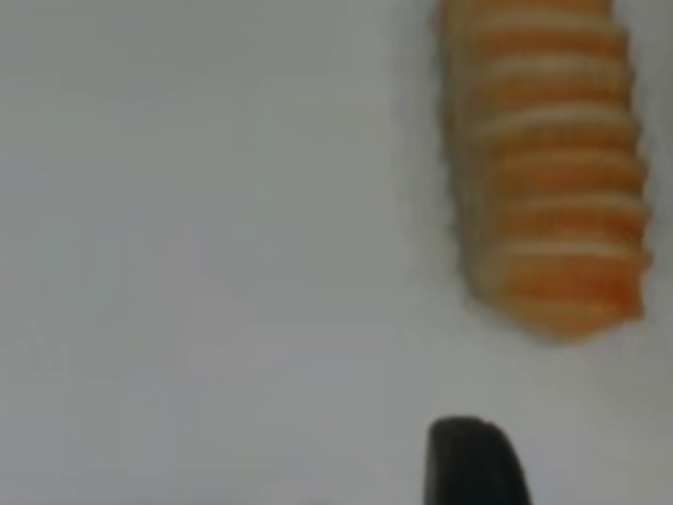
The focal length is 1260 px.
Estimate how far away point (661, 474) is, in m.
0.434
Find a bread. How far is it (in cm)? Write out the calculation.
Position in the image: (549, 172)
Edge pixels: (448, 147), (635, 123)
Span in the image = √((635 - 448)² + (147 - 123)²) = 189 px
Actual span ≈ 6.4 cm
Depth = focal length · actual span / span in the image = 1260 · 6.4 / 189 = 42.7 cm
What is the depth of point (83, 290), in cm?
43.7
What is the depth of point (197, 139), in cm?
45.7
